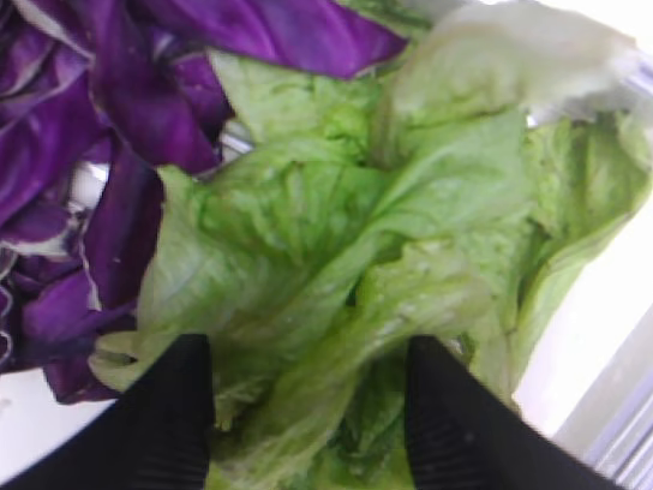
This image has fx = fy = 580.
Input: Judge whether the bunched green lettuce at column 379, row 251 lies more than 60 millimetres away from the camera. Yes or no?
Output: yes
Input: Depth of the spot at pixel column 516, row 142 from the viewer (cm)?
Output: 10.7 centimetres
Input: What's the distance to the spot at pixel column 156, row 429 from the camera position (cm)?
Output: 8.1 centimetres
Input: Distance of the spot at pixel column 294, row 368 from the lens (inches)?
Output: 4.5 inches
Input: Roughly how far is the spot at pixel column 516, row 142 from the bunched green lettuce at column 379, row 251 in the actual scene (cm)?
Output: 3.2 centimetres
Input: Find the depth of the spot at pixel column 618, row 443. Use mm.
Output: 164 millimetres
